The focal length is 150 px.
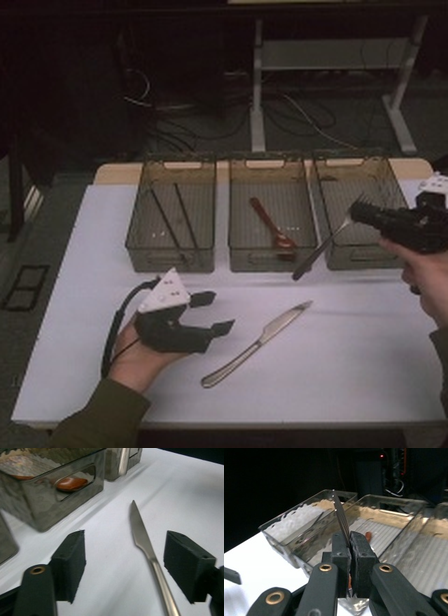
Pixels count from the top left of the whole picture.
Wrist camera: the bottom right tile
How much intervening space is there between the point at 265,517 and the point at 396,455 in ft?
4.635

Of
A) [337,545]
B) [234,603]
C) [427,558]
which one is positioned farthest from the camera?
[234,603]

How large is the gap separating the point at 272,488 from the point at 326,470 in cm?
53.8

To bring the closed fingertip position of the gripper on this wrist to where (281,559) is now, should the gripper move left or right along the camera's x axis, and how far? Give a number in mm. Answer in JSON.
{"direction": "left", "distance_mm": 151}

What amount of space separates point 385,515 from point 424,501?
10.8 centimetres

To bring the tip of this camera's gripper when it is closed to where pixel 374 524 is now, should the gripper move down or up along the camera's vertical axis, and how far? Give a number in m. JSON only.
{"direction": "up", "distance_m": 0.027}

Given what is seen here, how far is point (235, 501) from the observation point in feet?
2.762

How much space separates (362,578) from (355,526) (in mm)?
356

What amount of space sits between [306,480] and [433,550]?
3.554 feet

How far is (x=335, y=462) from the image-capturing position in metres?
1.376

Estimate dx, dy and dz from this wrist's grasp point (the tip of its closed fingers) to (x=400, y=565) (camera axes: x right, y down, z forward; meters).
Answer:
(0.089, 0.044, 0.115)

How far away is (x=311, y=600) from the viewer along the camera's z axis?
5.1 cm

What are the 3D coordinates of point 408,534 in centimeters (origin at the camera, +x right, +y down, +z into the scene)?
(13.9, 0.5, 29.5)

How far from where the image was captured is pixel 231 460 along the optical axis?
0.802 metres

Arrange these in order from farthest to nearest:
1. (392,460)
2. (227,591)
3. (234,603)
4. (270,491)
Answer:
(392,460) > (270,491) > (227,591) > (234,603)

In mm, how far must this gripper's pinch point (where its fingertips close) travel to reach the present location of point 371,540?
279

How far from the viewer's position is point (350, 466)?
4.741 ft

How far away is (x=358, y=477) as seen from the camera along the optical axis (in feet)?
4.708

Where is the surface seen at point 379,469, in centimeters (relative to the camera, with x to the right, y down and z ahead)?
(36.7, -52.6, 128.5)

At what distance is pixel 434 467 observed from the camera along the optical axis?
1261 mm

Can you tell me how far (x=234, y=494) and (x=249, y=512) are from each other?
0.419 ft

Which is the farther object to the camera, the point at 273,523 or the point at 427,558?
the point at 273,523

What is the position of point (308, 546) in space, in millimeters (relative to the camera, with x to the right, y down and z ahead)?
(-59, 31, 323)

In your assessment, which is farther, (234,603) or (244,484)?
(244,484)

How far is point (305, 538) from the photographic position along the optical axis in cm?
34.3

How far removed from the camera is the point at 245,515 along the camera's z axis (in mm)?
899

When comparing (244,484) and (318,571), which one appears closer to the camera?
(318,571)
